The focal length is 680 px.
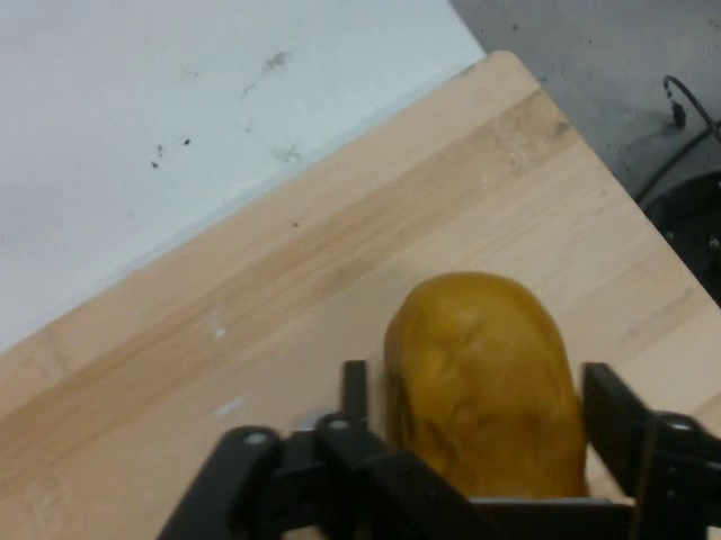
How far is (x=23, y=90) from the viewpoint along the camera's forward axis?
0.965ft

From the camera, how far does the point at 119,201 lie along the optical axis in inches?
10.99

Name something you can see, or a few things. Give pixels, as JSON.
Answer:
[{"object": "potato", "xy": [483, 383]}]

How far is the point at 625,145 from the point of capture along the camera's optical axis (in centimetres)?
100.3

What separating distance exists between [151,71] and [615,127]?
0.861 meters

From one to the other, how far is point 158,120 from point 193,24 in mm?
48

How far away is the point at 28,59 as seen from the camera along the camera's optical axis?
298 millimetres

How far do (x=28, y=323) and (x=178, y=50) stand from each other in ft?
0.426

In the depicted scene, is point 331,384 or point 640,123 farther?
point 640,123

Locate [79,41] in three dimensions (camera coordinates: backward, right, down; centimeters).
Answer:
(-30.0, -12.3, -10.0)

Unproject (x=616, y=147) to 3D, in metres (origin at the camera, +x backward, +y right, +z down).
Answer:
(-1.002, 0.373, -0.178)

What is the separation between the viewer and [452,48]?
292 mm

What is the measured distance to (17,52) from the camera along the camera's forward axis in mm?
299

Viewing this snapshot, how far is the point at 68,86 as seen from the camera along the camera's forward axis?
29.4cm

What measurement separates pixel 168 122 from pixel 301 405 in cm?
13.6

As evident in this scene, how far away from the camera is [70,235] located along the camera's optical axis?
276mm

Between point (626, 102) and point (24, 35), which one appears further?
point (626, 102)
